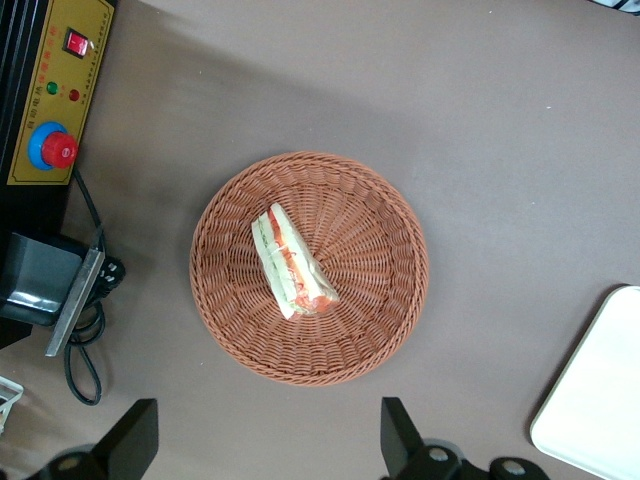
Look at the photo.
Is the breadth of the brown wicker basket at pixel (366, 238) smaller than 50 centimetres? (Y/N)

Y

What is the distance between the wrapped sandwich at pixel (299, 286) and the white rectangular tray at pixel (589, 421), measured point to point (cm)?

45.5 centimetres

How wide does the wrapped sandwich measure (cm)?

5.8 centimetres

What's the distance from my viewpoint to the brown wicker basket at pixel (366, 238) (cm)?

50.4 centimetres

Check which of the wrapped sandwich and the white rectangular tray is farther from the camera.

the white rectangular tray

